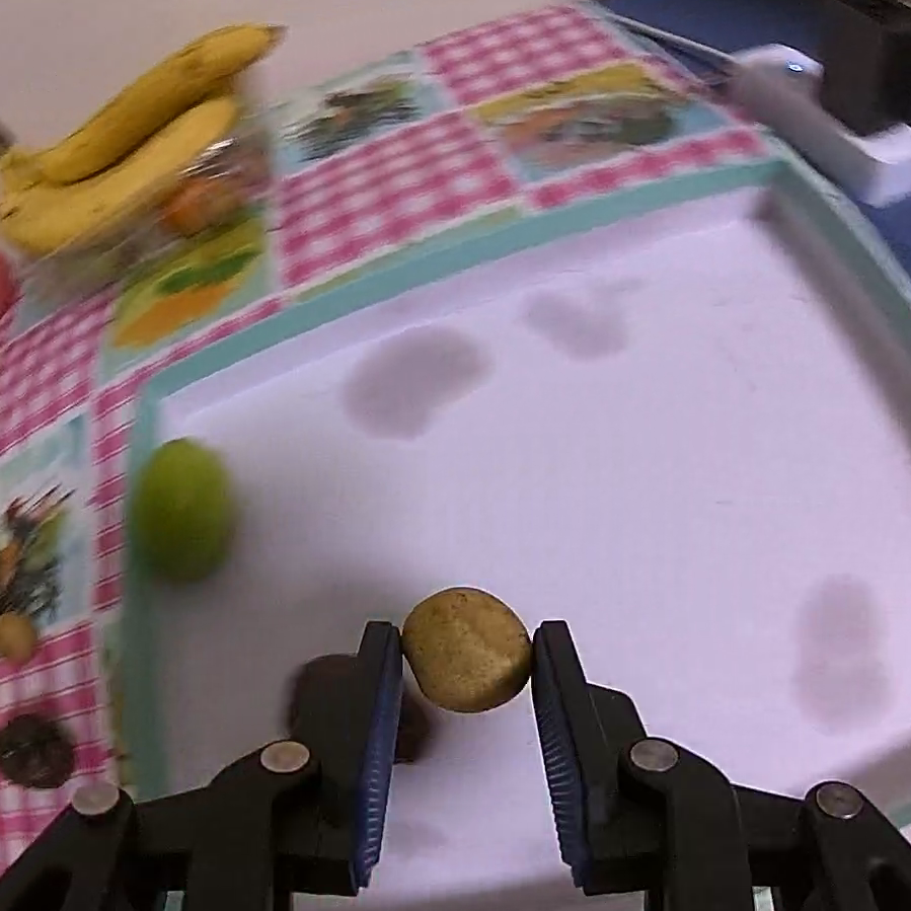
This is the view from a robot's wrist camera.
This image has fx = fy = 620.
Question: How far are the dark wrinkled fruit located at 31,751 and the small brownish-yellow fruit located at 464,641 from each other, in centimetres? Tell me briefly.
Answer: Best guess: 19cm.

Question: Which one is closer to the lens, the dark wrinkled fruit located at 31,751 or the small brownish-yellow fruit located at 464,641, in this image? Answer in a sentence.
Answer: The small brownish-yellow fruit is closer to the camera.

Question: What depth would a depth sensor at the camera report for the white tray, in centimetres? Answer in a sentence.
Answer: The depth is 20cm.

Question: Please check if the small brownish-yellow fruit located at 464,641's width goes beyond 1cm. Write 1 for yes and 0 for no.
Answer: 1

